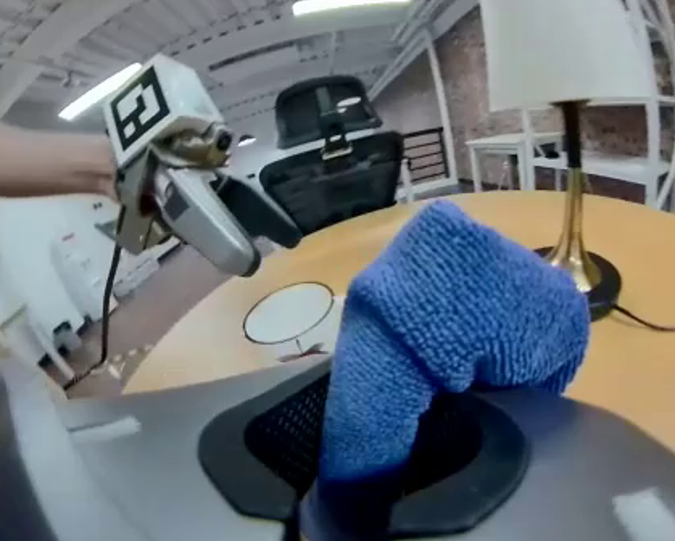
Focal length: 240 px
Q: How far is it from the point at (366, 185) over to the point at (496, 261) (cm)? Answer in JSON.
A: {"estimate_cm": 87.2}
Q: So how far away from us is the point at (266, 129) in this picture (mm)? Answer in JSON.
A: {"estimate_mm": 4289}
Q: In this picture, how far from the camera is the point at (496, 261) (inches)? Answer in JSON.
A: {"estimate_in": 2.4}
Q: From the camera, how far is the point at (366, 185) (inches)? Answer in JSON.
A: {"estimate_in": 34.3}
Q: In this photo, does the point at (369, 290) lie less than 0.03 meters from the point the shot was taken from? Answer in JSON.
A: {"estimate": false}
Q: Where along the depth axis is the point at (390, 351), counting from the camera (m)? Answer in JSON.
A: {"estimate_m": 0.069}
